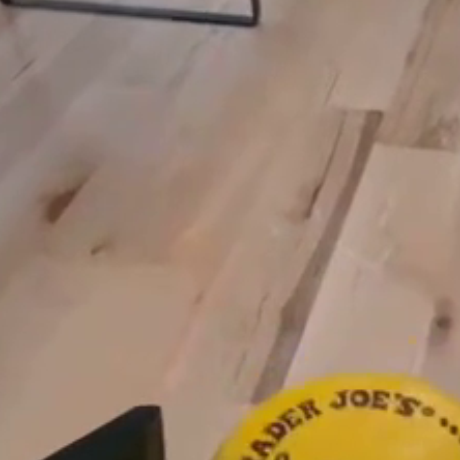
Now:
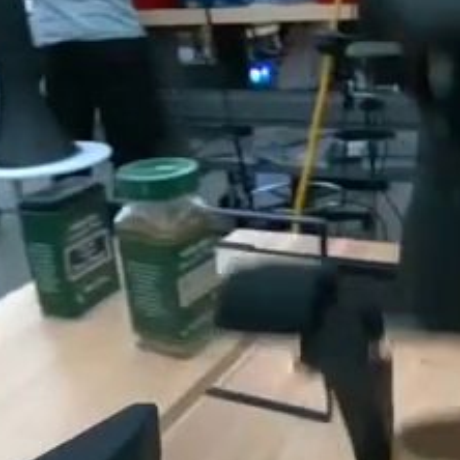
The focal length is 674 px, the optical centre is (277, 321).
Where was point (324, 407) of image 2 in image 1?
[248, 9]
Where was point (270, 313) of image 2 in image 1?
moved
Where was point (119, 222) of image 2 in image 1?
out of view
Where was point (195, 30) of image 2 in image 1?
out of view
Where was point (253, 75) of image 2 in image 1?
out of view
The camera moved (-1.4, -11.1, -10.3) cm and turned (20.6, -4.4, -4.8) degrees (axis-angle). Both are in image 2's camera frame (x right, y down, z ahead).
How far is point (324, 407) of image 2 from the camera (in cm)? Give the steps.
In image 1: (248, 9)
Lens distortion: small
Corrected for the turn = (248, 9) rotated by (-20.6, 4.4, 4.8) degrees = (315, 272)
Shift in y = 272 - 407 = -135 px
Pixels from centre = 272 - 321 = -49 px
Depth = (focal length * move down - pixels from centre * move ahead) / shift = (674 * (-11.1) - (-49) * (-10.3)) / (-135) = (-7481.4 - 504.7) / (-135) = -7986.1 / (-135) = 59.2 cm
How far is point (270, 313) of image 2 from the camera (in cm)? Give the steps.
In image 1: it moved, so can't triangulate
Depth ~ 23.1 cm
